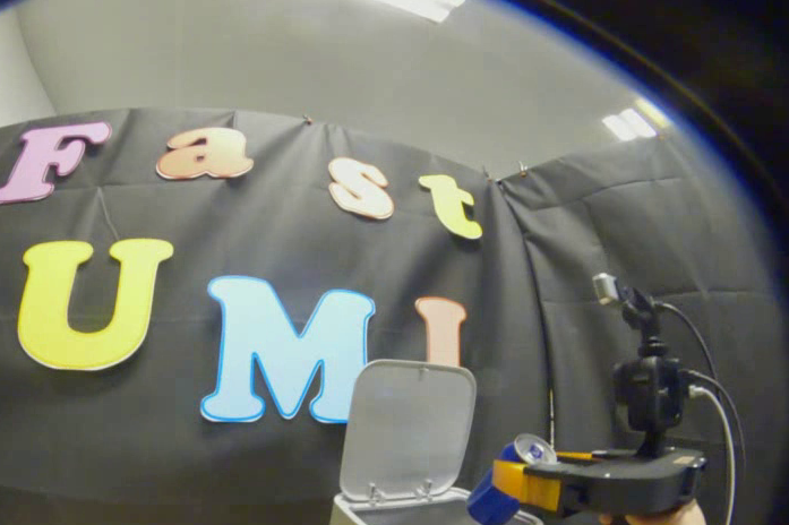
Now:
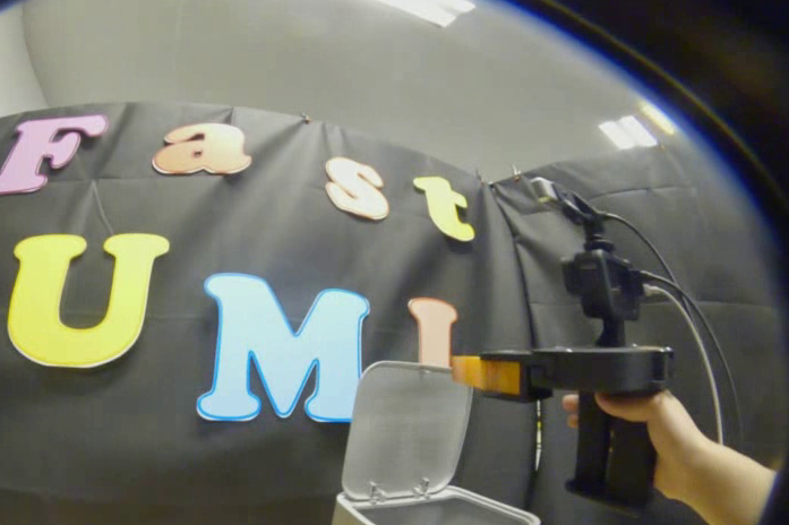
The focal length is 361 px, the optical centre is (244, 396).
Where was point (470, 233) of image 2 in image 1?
[477, 231]
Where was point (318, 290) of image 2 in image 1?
[323, 291]
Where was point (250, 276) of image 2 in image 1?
[254, 278]
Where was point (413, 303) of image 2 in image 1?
[420, 303]
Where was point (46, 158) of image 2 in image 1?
[52, 166]
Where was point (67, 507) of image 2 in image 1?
[74, 506]
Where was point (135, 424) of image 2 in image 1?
[140, 426]
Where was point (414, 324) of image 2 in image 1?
[422, 323]
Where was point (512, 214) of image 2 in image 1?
[520, 211]
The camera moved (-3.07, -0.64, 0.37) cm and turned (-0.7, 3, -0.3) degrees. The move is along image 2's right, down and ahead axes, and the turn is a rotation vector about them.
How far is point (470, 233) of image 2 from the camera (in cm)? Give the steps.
Match in image 1: (477, 231)
Lens distortion: too large to triangulate
Depth by eye: about 101.0 cm
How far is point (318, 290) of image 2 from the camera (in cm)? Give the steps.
Match in image 1: (323, 291)
Lens distortion: too large to triangulate
Depth by eye: about 83.9 cm
